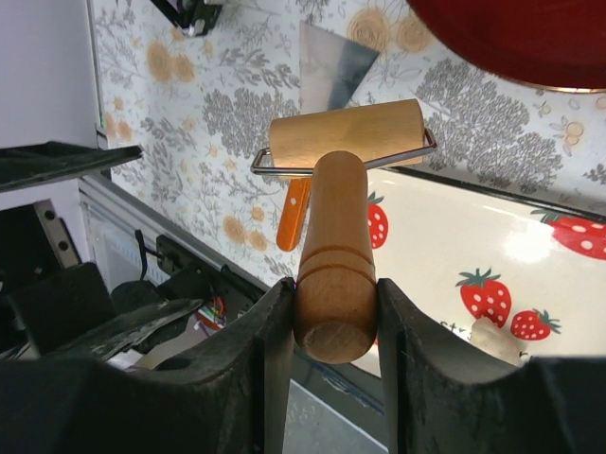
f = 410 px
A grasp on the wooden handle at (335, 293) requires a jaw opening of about 0.025 m.
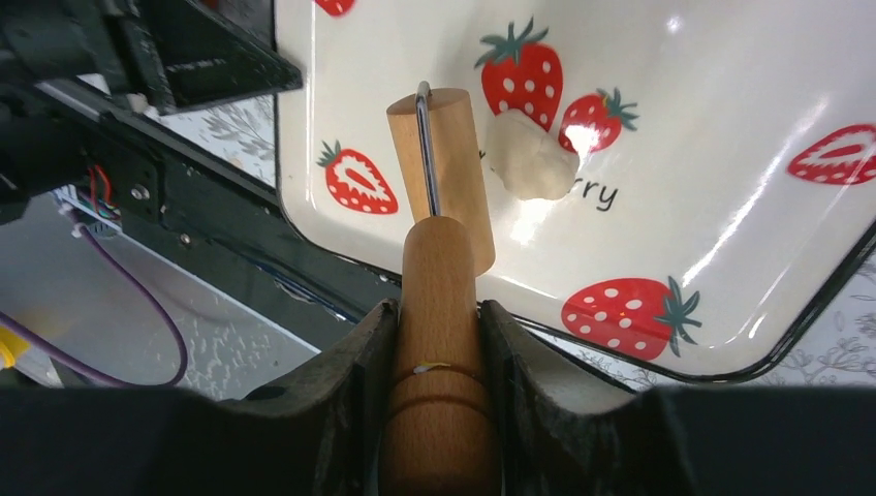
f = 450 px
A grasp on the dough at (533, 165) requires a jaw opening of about 0.038 m.
